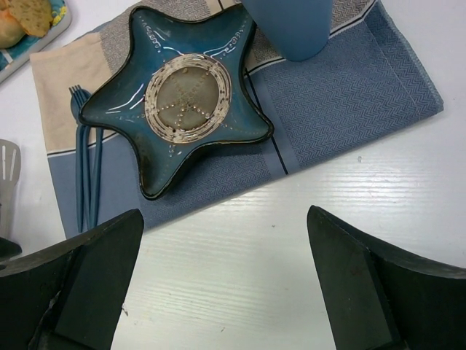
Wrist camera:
In the gripper's forward direction, the gap from the tips to the dark blue star-shaped plate at 177,100 measures 19.2 centimetres.
For the fingers to line up with the blue cup at 295,25, the hand should shift 5.5 centimetres right.
Measured sideways from the fingers, the position of the dark blue star-shaped plate at 177,100 is 5.8 centimetres left.
